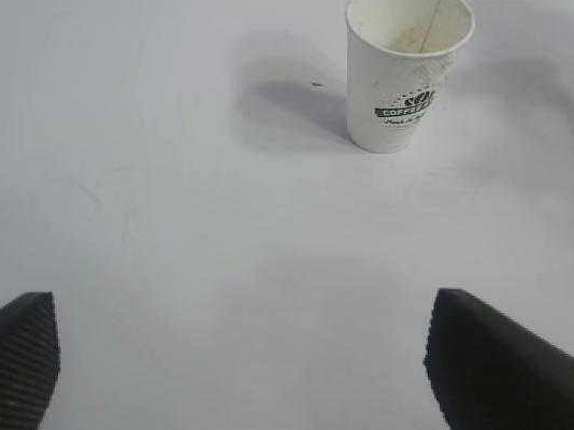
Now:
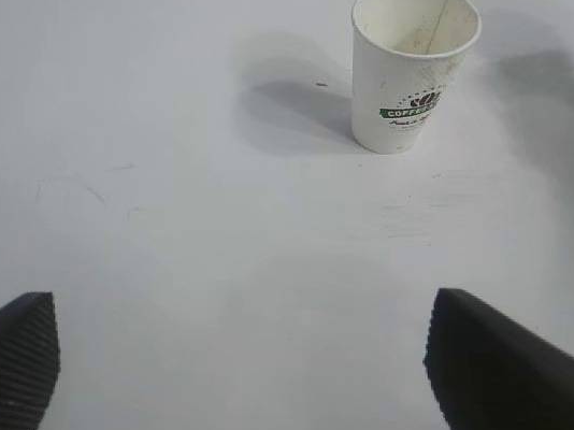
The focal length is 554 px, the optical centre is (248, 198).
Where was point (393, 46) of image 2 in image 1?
[388, 46]
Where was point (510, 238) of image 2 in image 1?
[506, 235]
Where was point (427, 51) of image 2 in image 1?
[421, 50]
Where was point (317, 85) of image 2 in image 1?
[313, 85]
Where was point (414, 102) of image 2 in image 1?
[408, 101]
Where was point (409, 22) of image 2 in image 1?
[403, 21]
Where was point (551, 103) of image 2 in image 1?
[547, 101]
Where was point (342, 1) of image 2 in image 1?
[337, 2]
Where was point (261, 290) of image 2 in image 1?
[259, 291]
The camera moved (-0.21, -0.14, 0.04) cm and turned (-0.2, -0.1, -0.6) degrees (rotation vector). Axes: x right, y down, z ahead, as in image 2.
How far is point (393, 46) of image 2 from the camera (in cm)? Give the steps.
In image 1: (388, 46)
Lens distortion: small
With the camera's turn undone = (388, 46) rotated by (0.2, 0.1, 0.6) degrees = (391, 45)
Disparity in x = 391 − 393 = -2 px, too small to triangulate
Estimated depth ≈ 46.1 cm
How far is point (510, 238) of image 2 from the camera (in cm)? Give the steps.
In image 1: (506, 235)
Lens distortion: small
With the camera's turn undone = (506, 235) rotated by (0.2, 0.1, 0.6) degrees = (507, 236)
Disparity in x = 507 − 510 = -3 px, too small to triangulate
Estimated depth ≈ 41.5 cm
